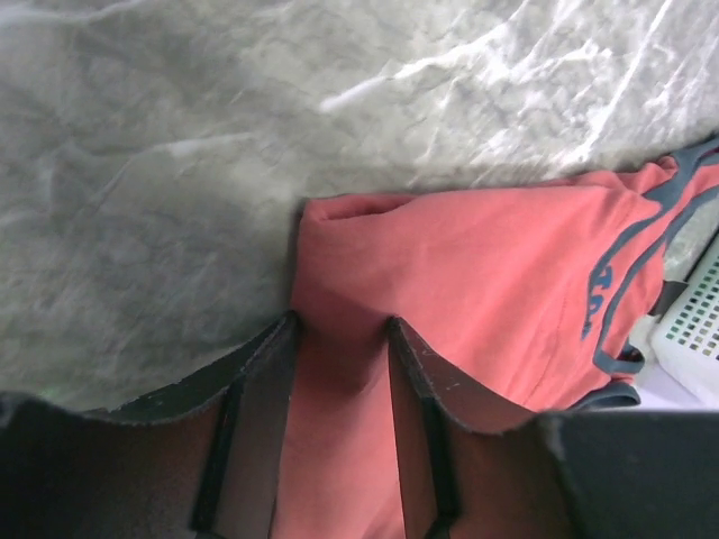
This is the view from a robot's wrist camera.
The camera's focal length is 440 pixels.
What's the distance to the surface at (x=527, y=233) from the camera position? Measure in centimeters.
20.0
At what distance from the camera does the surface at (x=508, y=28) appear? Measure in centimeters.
15.9
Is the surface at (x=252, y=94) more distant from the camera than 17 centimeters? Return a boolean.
False
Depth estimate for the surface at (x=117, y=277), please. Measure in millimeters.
109
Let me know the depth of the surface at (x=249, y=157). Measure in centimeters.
11.8
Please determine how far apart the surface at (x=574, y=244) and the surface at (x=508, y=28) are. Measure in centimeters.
11.8
